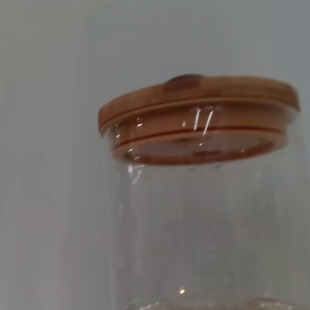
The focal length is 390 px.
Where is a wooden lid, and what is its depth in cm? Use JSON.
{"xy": [197, 106], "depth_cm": 24.3}
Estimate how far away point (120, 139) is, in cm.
28.7
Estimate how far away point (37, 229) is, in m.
0.60
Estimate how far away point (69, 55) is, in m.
0.57
